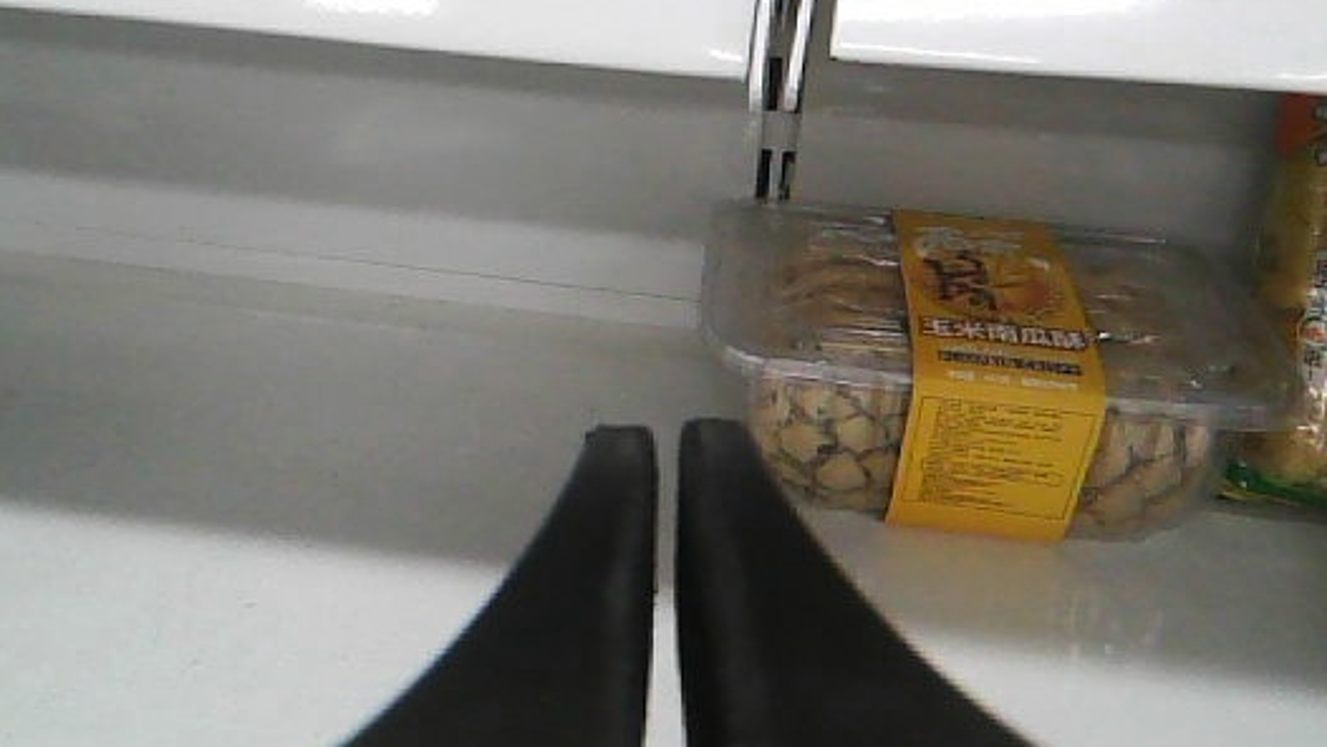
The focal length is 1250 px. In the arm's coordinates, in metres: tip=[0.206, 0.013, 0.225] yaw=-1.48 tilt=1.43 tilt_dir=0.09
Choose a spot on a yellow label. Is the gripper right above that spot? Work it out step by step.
Yellow label: at (990, 372)
Where the gripper would land: below the image
Gap right in the image: about 0.139 m
Gap up in the image: about 0.297 m
Image right, in the arm's axes = (cos(yaw), sin(yaw)) = (cos(-1.48), sin(-1.48)) = (0.091, -0.996)
Image up, in the arm's axes = (-sin(yaw), cos(yaw)) = (0.996, 0.091)
Move = gap right * image right + gap up * image up = 0.139 * (0.091, -0.996) + 0.297 * (0.996, 0.091) = (0.308, -0.111) m
Target = tip + move = (0.206, 0.013) + (0.308, -0.111) = (0.514, -0.098) m
Distance to move = sqrt(0.308^2 + (-0.111)^2) = 0.327 m
Lined up (within 0.02 m)? 0.327 >= 0.02, so no
